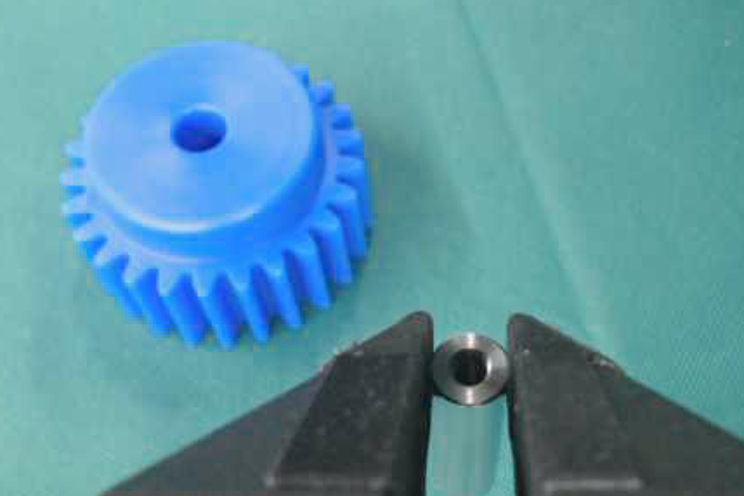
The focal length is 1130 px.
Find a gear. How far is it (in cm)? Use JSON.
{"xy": [215, 193], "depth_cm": 27.2}
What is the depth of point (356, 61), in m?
0.349
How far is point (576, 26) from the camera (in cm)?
35.5
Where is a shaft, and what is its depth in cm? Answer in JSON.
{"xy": [470, 372], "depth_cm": 14.5}
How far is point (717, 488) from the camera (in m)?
0.094
